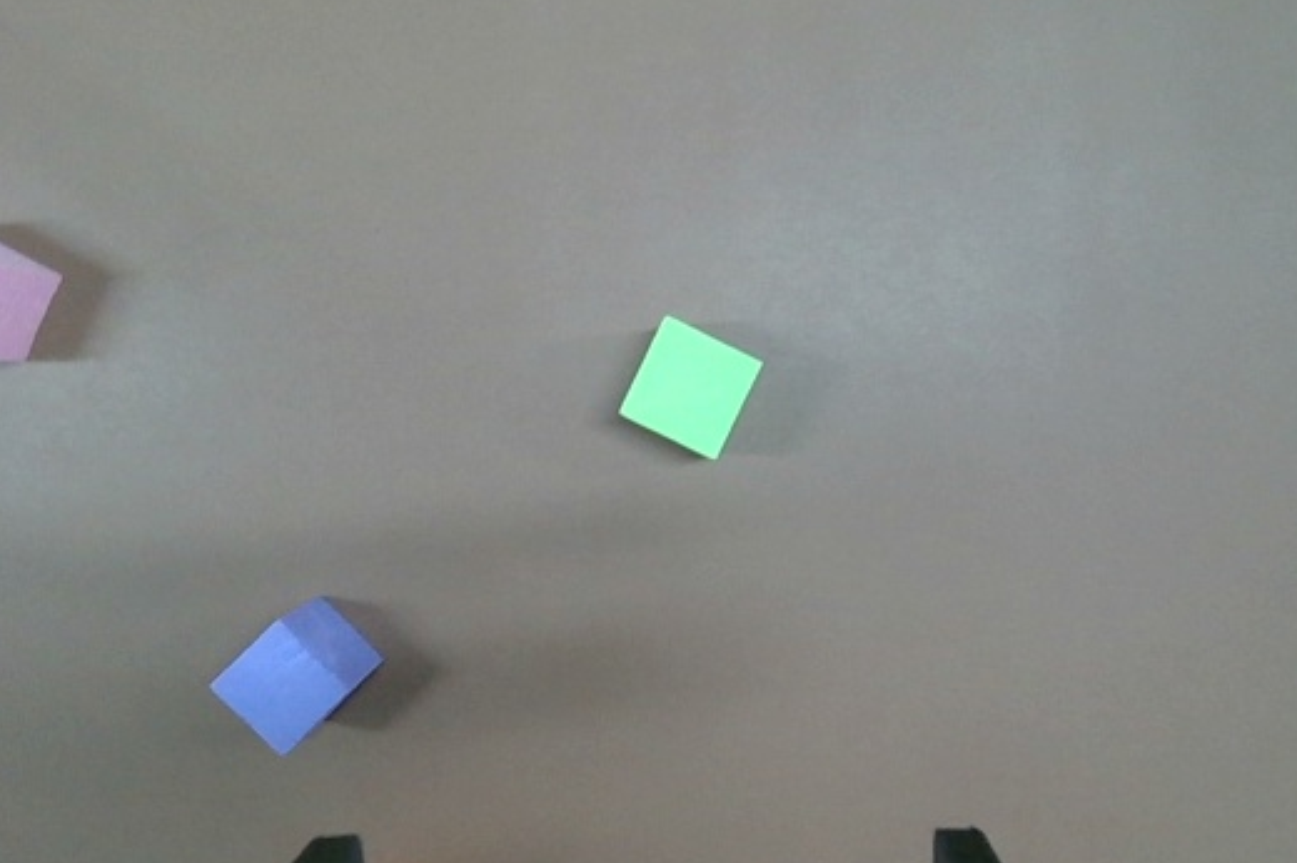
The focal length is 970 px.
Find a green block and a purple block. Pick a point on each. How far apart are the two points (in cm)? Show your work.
Green block: at (692, 387), depth ≈ 53.5 cm
Purple block: at (308, 662), depth ≈ 54.5 cm
Offset in the image plane ≈ 26.7 cm
Depth offset = 54.5 - 53.5 = 1.0 cm
Straight-line distance = √(offset in the image plane² + depth offset²) = √(26.7² + 1.0²) = 26.7 cm
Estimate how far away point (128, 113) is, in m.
0.57
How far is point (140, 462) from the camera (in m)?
0.60
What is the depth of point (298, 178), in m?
0.58
